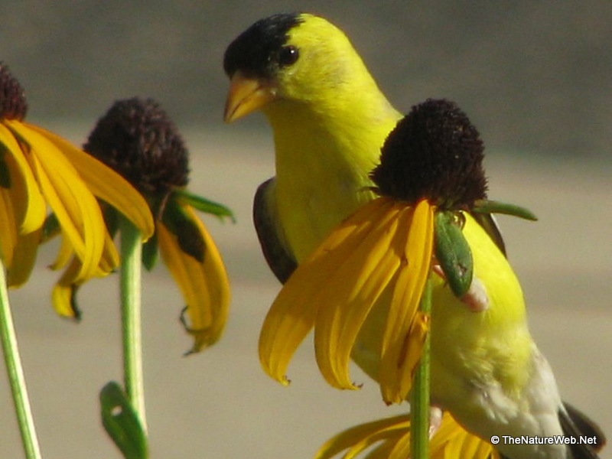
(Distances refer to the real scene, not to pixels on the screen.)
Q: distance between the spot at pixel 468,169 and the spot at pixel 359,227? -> As the crow flies, the spot at pixel 468,169 to the spot at pixel 359,227 is 3.3 centimeters.
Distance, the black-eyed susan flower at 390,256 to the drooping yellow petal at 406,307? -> As the crow flies, the black-eyed susan flower at 390,256 to the drooping yellow petal at 406,307 is 1.3 centimeters.
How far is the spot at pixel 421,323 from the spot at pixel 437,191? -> The distance from the spot at pixel 421,323 to the spot at pixel 437,191 is 4.1 centimeters.
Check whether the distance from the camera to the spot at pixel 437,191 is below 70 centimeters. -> Yes
